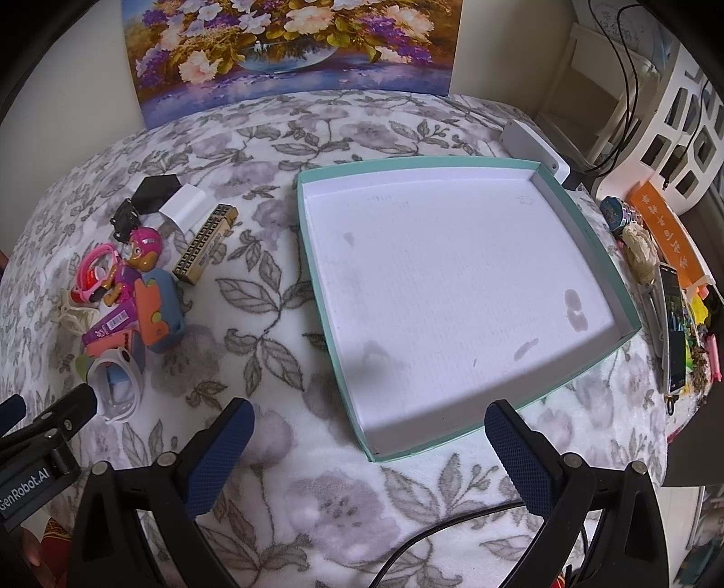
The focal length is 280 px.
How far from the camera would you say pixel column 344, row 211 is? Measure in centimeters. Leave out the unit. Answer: 23.3
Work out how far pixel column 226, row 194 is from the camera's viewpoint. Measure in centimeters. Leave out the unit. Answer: 24.3
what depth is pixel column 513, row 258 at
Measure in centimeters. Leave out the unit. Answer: 22.5
